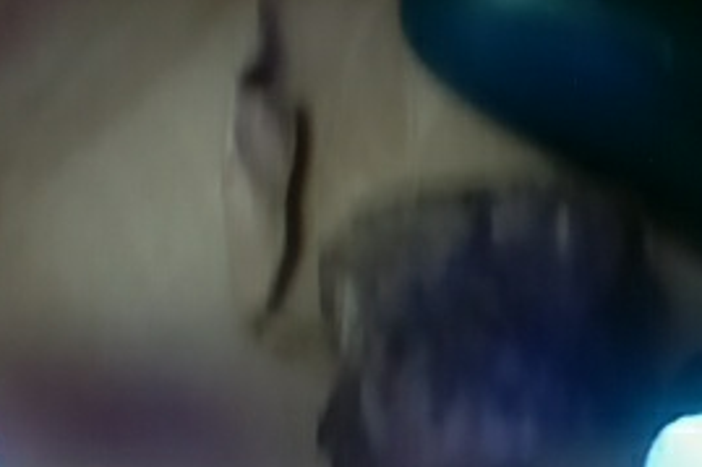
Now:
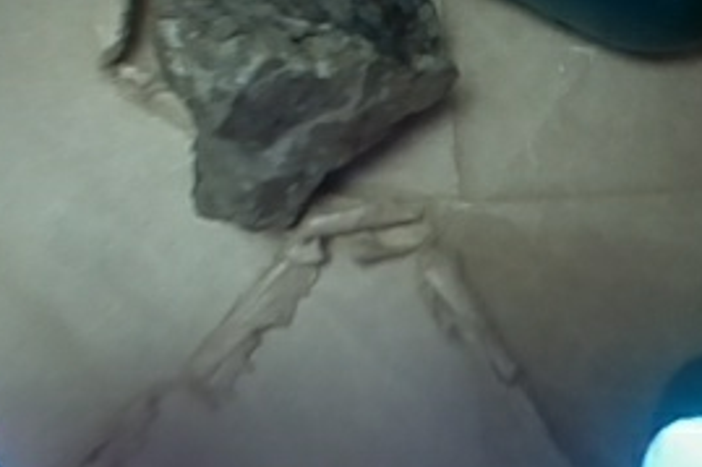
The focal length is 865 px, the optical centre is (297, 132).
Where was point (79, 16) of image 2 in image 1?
[210, 230]
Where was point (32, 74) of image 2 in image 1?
[150, 299]
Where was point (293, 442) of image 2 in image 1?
out of view
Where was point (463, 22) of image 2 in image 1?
[680, 279]
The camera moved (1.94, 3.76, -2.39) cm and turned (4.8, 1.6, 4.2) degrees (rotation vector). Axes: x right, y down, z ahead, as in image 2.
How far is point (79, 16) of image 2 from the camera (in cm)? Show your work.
Same point in image 1: (210, 230)
Lens distortion: small
Corrected for the turn = (210, 230) rotated by (-4.8, -1.6, -4.2) degrees = (194, 312)
Parallax in y = 312 - 16 = 296 px
Pixels from centre = 312 - 132 = 180 px
Depth = (focal length * move down - pixels from centre * move ahead) / parallax = (865 * 3.76 - 180 * (-2.39)) / 296 = (3252.4 - (-430.2)) / 296 = 3682.6 / 296 = 12.4 cm
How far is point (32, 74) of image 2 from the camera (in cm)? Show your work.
Same point in image 1: (150, 299)
Lens distortion: small
Corrected for the turn = (150, 299) rotated by (-4.8, -1.6, -4.2) degrees = (137, 388)
Parallax in y = 388 - 74 = 314 px
Pixels from centre = 388 - 132 = 256 px
Depth = (focal length * move down - pixels from centre * move ahead) / parallax = (865 * 3.76 - 256 * (-2.39)) / 314 = (3252.4 - (-611.84)) / 314 = 3864.24 / 314 = 12.3 cm
